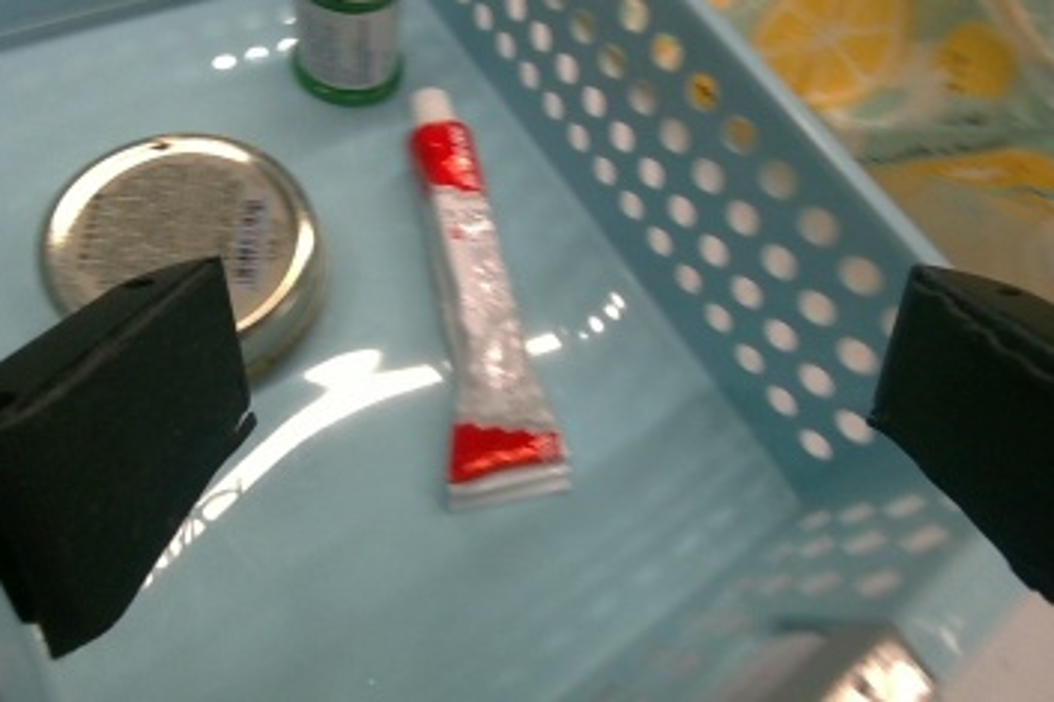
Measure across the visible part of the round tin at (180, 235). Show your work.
Actual size ≈ 7.0 cm
Edge pixels: (60, 195), (323, 283)
Apparent size = √((323 − 60)² + (283 − 195)²) = 277 px
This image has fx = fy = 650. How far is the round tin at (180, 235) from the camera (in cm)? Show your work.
Distance from the camera = focal length × actual size / apparent size = 650 × 7.0 / 277 = 16.4 cm
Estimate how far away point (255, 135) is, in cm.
21.4
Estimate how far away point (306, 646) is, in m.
0.16
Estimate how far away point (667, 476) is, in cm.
19.0
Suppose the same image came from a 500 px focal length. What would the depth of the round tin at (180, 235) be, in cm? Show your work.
Distance from the camera = focal length × actual size / apparent size = 500 × 7.0 / 277 = 12.6 cm
